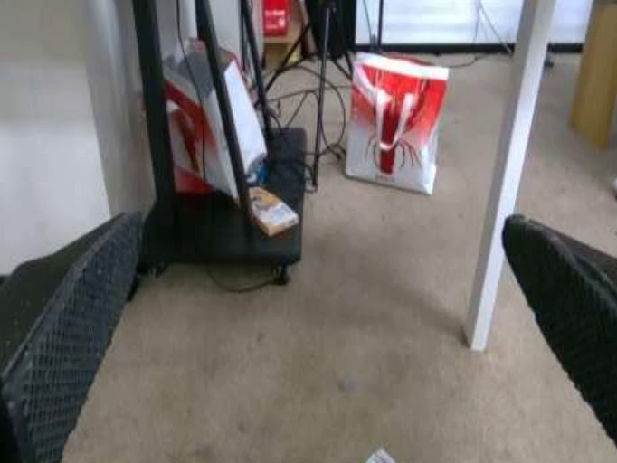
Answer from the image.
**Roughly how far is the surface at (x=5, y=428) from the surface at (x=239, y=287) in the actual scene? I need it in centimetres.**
102.8 cm

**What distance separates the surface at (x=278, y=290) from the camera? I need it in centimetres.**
107.6 cm

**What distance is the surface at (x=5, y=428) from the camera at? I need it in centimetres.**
6.6 cm

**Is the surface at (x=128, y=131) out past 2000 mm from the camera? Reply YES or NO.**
NO

